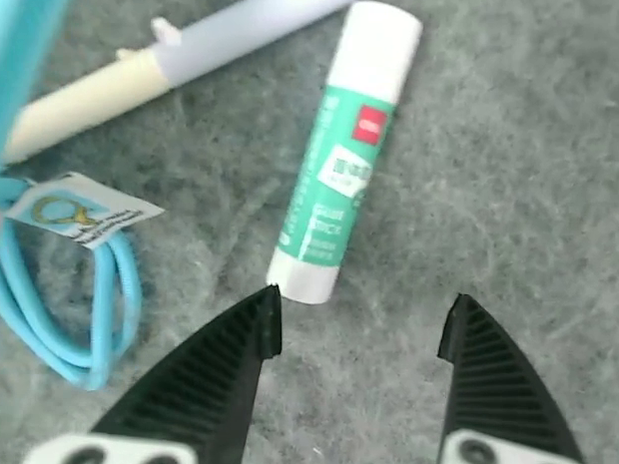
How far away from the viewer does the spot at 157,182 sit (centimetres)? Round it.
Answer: 14
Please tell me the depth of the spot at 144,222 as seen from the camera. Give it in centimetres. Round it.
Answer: 14
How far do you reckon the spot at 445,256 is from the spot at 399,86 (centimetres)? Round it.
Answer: 6
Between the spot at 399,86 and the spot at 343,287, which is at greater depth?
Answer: spot at 343,287
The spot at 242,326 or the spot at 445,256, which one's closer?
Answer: spot at 242,326
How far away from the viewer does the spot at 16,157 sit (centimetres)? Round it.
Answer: 13
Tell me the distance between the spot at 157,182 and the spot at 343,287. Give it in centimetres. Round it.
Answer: 7
